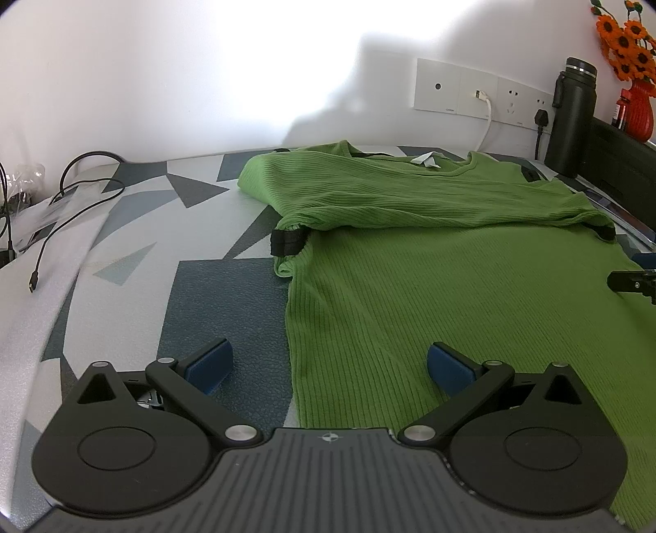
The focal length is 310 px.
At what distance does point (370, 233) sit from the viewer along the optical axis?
237mm

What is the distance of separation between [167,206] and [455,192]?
1.011 ft

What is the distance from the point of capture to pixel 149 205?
0.293 m

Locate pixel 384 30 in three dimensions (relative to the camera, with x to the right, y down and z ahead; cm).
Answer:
(8.5, -36.1, 34.4)

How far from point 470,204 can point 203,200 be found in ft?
0.894

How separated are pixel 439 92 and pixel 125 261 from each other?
49.8cm

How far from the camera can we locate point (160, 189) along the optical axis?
1.067 feet

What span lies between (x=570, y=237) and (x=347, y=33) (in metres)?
0.401

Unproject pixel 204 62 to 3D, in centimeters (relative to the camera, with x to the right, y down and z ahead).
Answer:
(-17.8, -30.0, 33.5)

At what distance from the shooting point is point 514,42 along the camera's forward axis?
35.5 cm

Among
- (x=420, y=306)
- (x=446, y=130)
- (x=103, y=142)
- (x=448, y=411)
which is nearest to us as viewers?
(x=448, y=411)

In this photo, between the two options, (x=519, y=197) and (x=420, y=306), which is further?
(x=519, y=197)

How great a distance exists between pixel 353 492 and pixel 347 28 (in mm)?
492

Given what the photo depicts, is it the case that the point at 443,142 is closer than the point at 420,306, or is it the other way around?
the point at 420,306

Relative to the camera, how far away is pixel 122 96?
0.329m

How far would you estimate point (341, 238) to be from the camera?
228 mm

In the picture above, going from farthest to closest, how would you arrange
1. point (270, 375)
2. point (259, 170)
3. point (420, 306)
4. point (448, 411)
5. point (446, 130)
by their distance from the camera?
1. point (446, 130)
2. point (259, 170)
3. point (420, 306)
4. point (270, 375)
5. point (448, 411)

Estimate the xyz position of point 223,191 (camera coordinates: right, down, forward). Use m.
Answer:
(-0.115, -0.087, 0.312)

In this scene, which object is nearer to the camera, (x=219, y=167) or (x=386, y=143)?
(x=219, y=167)

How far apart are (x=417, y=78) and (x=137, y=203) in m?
0.440

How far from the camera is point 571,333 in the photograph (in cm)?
15.7

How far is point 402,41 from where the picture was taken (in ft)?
1.176

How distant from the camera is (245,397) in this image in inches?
5.30
